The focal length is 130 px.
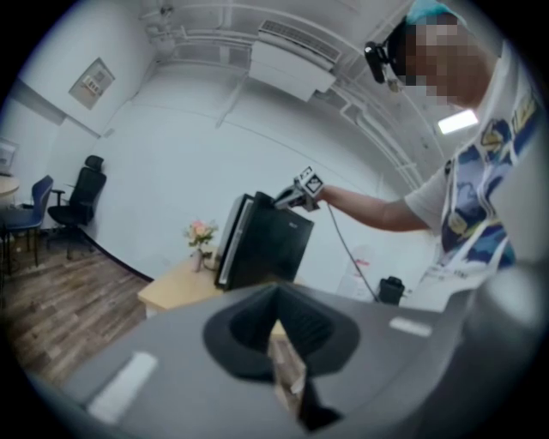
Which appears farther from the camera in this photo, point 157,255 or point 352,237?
point 352,237

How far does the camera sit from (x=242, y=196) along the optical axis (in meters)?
0.582

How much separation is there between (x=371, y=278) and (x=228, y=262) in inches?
94.94

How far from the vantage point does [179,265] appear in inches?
24.21

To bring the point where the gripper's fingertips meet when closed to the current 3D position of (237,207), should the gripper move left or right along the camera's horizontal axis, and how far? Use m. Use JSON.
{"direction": "left", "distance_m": 0.196}

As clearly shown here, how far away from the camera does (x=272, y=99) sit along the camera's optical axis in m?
1.444

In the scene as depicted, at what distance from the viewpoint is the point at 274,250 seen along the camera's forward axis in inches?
24.05

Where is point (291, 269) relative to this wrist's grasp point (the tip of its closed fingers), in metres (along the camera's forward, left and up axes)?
(0.560, -0.077, -0.220)

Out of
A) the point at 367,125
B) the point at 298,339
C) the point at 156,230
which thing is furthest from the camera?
the point at 367,125

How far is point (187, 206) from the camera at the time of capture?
1.232 metres

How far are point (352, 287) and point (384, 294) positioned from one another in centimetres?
111.3

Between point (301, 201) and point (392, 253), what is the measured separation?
279.2 cm

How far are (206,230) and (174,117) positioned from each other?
177.0cm

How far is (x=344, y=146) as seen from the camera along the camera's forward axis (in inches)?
67.23

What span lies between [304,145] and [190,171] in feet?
4.627

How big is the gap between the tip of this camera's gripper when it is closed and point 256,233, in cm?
46.4

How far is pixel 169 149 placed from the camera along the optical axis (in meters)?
1.157

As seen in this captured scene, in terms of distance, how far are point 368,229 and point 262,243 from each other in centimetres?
195.0

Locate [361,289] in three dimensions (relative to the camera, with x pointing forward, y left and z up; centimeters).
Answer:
(141.3, -114.2, -93.5)

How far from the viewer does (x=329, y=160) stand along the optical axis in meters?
1.629

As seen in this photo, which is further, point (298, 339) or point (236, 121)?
point (236, 121)

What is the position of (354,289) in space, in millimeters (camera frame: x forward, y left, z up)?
(1410, -1027, -914)

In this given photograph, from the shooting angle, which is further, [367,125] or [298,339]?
[367,125]

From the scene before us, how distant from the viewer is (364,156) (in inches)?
71.37

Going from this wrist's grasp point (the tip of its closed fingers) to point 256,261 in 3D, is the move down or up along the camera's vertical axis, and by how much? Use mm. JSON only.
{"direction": "down", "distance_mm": 144}

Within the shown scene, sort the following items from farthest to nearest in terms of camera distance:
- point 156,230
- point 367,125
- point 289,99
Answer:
1. point 289,99
2. point 367,125
3. point 156,230

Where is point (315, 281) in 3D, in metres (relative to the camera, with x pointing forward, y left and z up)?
(1.563, -0.520, -0.820)
